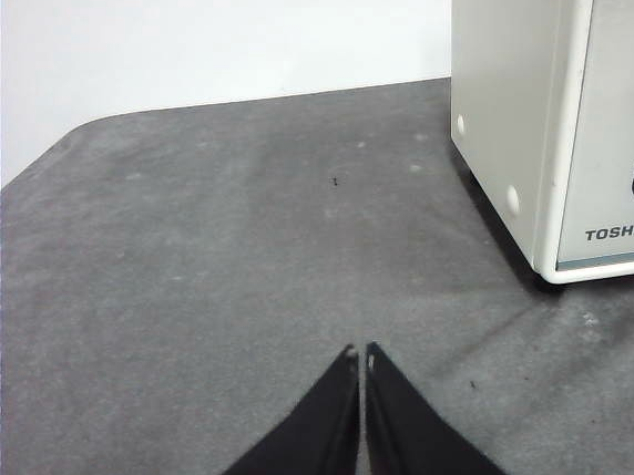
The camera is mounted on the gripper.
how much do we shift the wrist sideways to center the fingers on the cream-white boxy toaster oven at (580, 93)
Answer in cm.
right 9.4 centimetres
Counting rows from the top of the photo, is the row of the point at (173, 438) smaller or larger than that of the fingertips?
larger
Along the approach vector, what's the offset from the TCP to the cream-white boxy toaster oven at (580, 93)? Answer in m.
0.112 metres
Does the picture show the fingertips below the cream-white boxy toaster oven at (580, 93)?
yes
